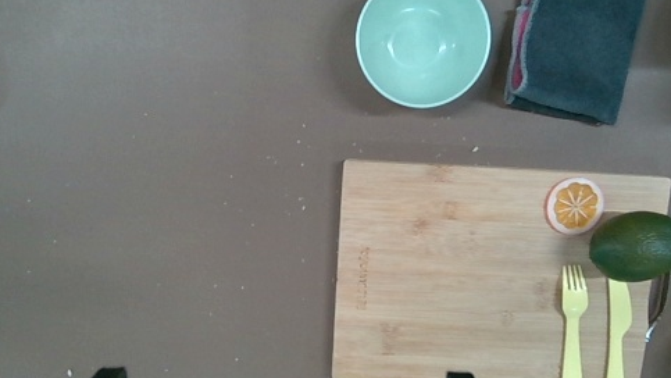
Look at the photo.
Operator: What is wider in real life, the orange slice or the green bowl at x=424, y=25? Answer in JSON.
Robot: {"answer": "green bowl"}
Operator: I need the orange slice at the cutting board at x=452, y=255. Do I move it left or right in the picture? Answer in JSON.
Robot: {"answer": "left"}
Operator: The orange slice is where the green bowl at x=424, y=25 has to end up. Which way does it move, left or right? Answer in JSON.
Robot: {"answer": "right"}
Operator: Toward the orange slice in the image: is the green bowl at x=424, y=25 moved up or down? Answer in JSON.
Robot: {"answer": "down"}
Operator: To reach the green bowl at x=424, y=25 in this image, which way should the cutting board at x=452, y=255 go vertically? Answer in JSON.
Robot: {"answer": "up"}
